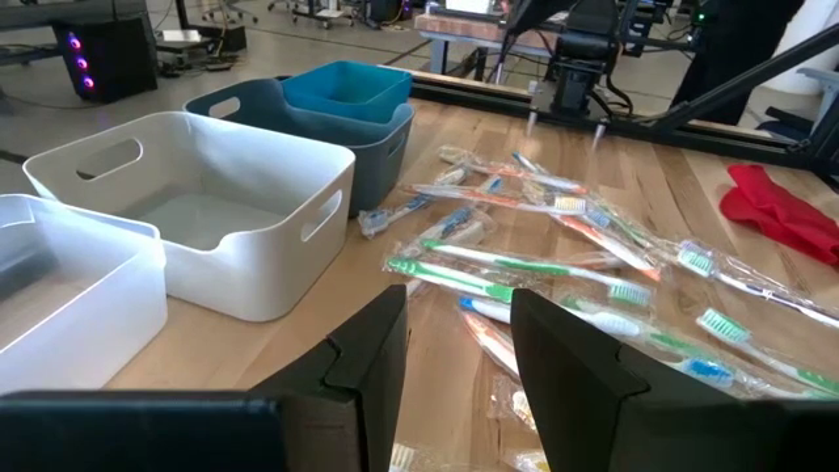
What distance separates the toothbrush at <726, 329> from the camera (centimetres)? Just the number.
31.5
Report the distance the white bin at <240, 188> lies ahead of the fingertips along the gripper's heading. I need it in centimetres. Just the number.
29.9
State the lateral offset of the white bin at <240, 188> with respect to the gripper tips. I need it in centimetres. Just the number. Use signs: + is right.
-18.5
Which side of the fingers is the toothbrush at <726, 329> on, and how far over (centimetres)? Just the number. Count right as positive.
21.8
